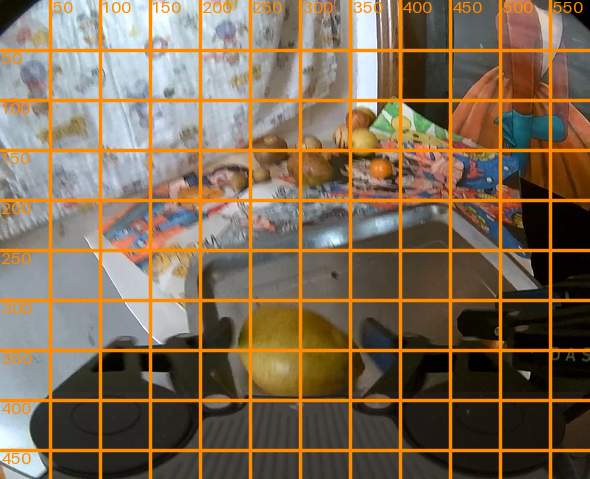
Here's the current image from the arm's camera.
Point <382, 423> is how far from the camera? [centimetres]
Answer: 5.1
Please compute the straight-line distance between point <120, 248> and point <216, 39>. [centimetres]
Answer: 34.7
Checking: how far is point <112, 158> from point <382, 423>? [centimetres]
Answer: 41.0
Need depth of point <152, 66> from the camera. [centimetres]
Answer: 27.5
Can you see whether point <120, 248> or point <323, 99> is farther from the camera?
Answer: point <323, 99>
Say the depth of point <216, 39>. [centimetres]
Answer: 31.7
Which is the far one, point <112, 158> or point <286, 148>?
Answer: point <286, 148>
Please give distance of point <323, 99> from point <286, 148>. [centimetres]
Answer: 26.5
